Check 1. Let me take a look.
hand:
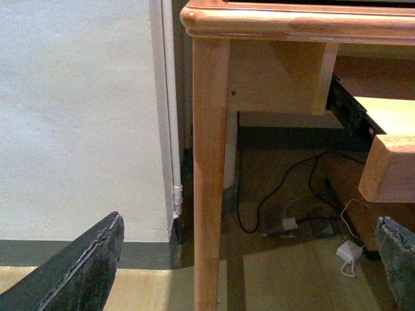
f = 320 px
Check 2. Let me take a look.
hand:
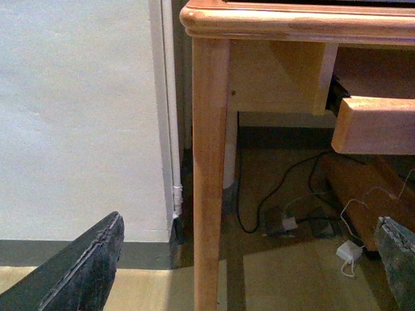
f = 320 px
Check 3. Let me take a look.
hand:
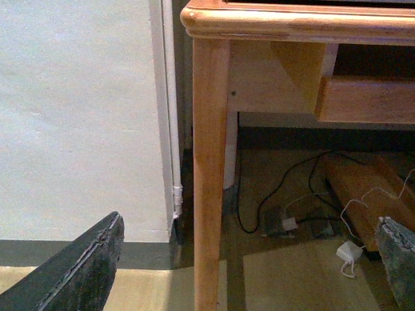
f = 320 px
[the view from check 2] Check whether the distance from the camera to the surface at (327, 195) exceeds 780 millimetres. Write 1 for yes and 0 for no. 1
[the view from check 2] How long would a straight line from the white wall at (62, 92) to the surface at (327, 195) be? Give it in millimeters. The white wall at (62, 92) and the surface at (327, 195) sit about 937 millimetres from each other.
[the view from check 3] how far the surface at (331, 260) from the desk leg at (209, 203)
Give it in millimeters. A string stretched from the surface at (331, 260) to the desk leg at (209, 203) would measure 654 millimetres.
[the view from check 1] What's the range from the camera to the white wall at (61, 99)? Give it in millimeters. The white wall at (61, 99) has a depth from the camera of 684 millimetres.
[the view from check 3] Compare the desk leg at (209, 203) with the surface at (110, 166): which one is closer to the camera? Of the desk leg at (209, 203) and the surface at (110, 166), the lower depth value goes to the desk leg at (209, 203).
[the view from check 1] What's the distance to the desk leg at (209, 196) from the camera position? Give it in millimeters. From the lens, the desk leg at (209, 196) is about 430 millimetres away.
